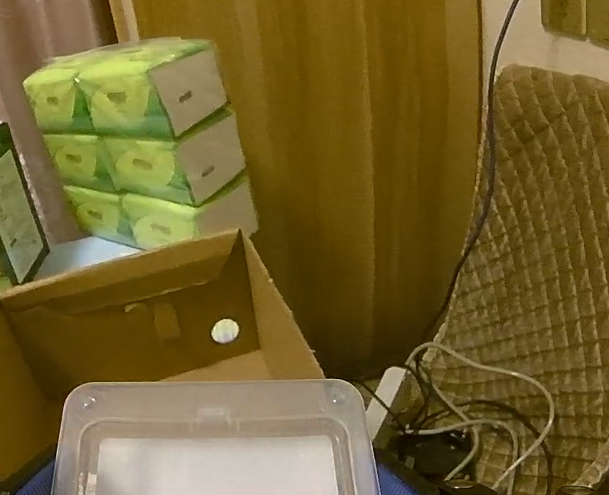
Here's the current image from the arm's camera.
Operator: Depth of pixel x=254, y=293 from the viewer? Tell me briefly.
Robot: Approximately 44.0 cm.
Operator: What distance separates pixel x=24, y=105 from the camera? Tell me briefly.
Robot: Approximately 128.3 cm.
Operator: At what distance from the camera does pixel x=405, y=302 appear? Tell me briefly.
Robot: 97.6 cm from the camera.
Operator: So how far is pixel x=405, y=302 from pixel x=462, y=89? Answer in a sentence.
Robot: It comes to 39.3 cm.
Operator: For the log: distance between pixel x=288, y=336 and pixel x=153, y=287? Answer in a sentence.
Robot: They're about 13.6 cm apart.
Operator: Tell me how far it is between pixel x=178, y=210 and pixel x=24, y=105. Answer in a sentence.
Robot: It's about 98.8 cm.
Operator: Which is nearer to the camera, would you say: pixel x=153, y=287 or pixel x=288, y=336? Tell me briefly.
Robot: Looks like pixel x=288, y=336.
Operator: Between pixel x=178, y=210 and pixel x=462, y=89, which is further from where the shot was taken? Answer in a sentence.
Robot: The more distant is pixel x=462, y=89.
